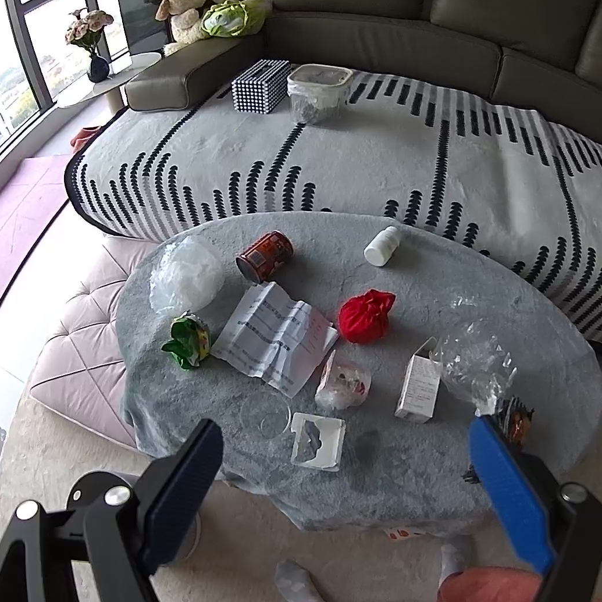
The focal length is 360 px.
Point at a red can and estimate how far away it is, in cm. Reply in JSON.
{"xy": [265, 256], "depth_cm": 59.5}
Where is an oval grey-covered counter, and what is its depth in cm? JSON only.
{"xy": [518, 300], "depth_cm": 65.2}
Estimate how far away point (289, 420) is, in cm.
51.9
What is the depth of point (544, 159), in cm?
88.9
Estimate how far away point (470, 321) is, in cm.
62.1
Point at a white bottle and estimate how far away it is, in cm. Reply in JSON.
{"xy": [381, 246], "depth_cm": 63.6}
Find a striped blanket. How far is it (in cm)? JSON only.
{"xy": [431, 160], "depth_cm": 80.4}
